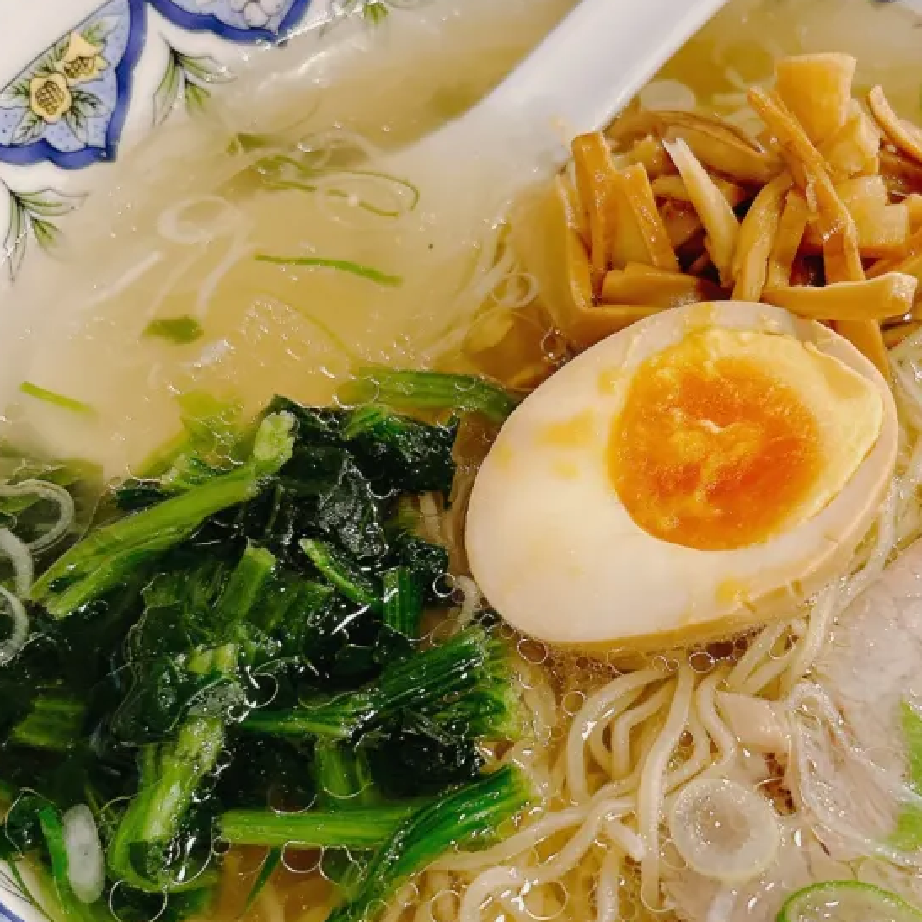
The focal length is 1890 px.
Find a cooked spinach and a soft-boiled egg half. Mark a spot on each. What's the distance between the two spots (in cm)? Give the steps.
Cooked spinach: pixel (236, 675), depth ≈ 22.8 cm
Soft-boiled egg half: pixel (681, 481), depth ≈ 24.0 cm
Gap across the image ≈ 5.9 cm
Depth gap = 24.0 - 22.8 = 1.2 cm
Distance = sqrt(gap across the image^2 + depth gap^2) = sqrt(5.9^2 + 1.2^2) = 6.0 cm
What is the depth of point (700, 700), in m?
0.244
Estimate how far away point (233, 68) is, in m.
0.276
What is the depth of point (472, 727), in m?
0.234
